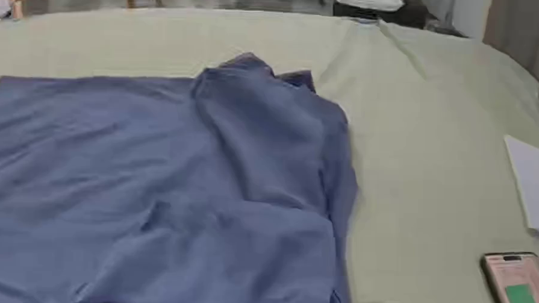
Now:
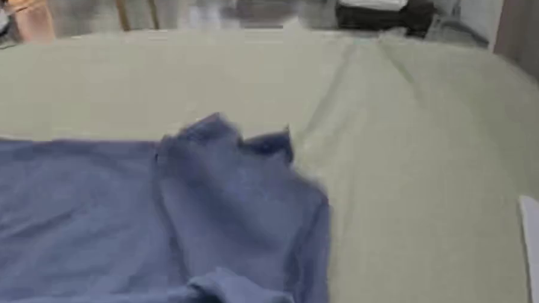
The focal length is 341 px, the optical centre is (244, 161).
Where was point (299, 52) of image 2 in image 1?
[308, 28]
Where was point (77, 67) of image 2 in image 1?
[101, 31]
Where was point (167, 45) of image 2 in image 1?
[184, 17]
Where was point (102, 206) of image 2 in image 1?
[146, 121]
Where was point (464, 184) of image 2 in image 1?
[457, 123]
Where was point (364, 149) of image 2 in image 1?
[371, 93]
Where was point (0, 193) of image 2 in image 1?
[40, 114]
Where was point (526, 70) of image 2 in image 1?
[511, 54]
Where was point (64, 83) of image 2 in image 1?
[90, 42]
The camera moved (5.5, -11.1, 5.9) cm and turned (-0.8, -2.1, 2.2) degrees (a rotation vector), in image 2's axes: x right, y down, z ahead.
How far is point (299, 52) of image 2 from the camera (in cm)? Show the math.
Same point in image 1: (308, 28)
Lens distortion: too large to triangulate
Estimated depth ≈ 78.8 cm
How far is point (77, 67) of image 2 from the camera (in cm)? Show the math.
Same point in image 1: (101, 31)
Lens distortion: too large to triangulate
Estimated depth ≈ 79.2 cm
